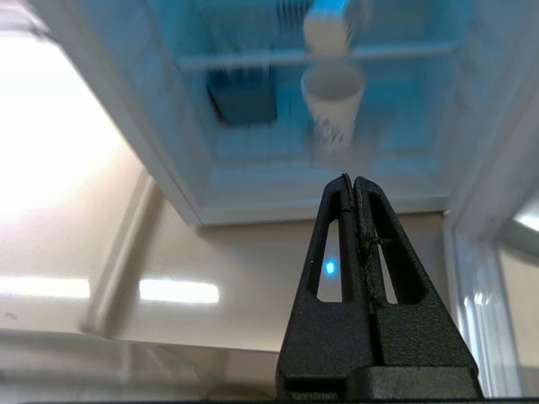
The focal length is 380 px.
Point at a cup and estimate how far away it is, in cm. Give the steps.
Location: (334, 81)
Opposite edges: (307, 107), (358, 107)
Apparent span = 358 - 307 = 51 px
True span ~ 5.9 cm
Depth = focal length * true span / apparent span = 380 * 5.9 / 51 = 44.0 cm
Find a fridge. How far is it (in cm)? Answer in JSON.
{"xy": [493, 73], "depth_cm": 30.8}
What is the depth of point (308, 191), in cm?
47.8
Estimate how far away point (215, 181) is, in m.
0.492
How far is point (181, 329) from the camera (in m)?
0.451
